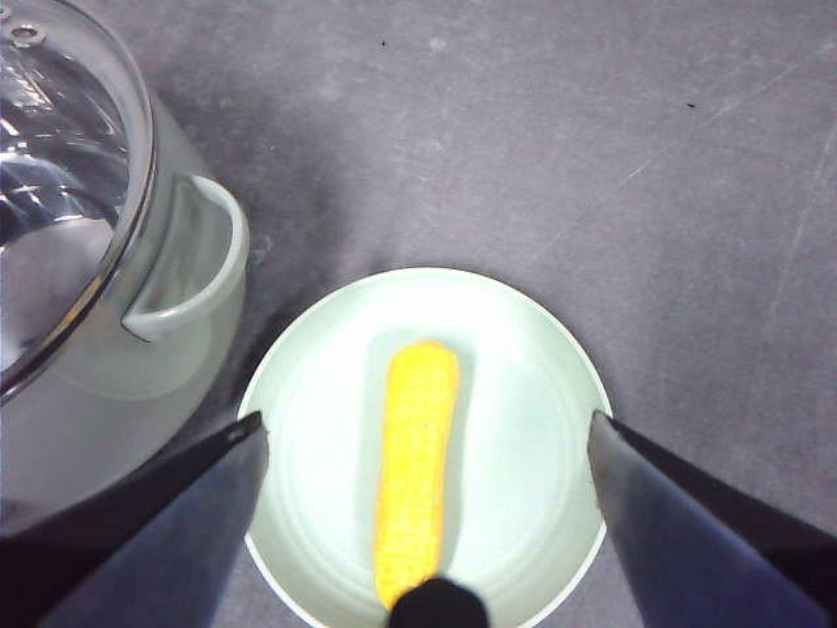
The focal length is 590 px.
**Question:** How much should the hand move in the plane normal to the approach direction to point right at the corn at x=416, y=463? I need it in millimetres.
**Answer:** In the tool frame, pointing the fingers straight at the corn at x=416, y=463 calls for a shift of 6 millimetres to the left and 104 millimetres down.

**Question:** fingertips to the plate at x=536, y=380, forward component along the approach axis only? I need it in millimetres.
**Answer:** 188 millimetres.

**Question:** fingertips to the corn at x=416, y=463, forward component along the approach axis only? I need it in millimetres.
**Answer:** 131 millimetres.

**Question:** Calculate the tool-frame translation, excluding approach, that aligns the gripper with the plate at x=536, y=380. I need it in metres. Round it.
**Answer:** Aligning the claw with the plate at x=536, y=380 in the gripper frame takes 0.06 metres to the right and 0.09 metres down.

